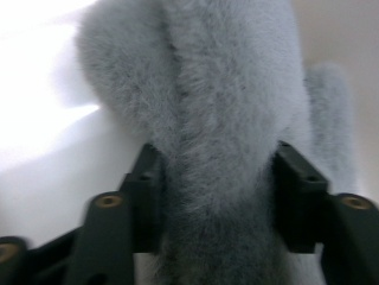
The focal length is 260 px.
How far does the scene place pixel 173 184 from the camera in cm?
8.9

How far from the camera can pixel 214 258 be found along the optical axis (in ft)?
0.273

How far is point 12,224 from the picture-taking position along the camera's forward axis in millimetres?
123

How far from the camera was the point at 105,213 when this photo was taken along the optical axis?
0.211 feet

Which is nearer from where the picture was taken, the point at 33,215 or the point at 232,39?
the point at 232,39

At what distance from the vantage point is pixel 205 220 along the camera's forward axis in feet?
0.274

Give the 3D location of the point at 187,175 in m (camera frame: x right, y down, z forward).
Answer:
(-0.001, 0.011, 0.087)

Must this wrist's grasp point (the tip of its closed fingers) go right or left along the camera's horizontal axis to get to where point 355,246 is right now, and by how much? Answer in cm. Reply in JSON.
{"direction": "right", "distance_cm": 2.5}

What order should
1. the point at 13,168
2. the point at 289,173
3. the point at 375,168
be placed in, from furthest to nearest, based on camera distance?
the point at 375,168 > the point at 13,168 > the point at 289,173

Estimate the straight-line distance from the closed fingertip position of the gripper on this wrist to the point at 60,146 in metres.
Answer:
0.078

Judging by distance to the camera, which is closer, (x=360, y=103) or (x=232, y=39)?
(x=232, y=39)

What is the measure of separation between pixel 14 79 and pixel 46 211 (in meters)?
0.067

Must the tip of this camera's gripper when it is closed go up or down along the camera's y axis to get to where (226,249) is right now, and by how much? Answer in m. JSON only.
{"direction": "down", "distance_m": 0.027}

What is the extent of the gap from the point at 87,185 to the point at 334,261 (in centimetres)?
11.0

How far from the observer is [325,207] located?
7.1cm

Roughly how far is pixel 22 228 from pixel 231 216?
10.3cm

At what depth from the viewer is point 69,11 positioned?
5.35 inches

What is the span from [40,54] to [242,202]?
0.122m

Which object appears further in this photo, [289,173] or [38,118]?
[38,118]

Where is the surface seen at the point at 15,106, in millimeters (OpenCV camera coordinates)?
(-85, -18, 127)

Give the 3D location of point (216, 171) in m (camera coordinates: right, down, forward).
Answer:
(0.009, 0.009, 0.084)

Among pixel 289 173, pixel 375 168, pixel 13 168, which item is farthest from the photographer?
pixel 375 168

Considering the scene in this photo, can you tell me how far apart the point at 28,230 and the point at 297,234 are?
0.120m

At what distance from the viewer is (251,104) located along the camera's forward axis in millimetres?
86

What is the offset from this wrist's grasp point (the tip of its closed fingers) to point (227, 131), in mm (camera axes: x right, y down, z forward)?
(1, -11, -29)

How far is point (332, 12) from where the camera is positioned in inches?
7.10

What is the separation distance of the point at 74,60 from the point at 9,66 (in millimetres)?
31
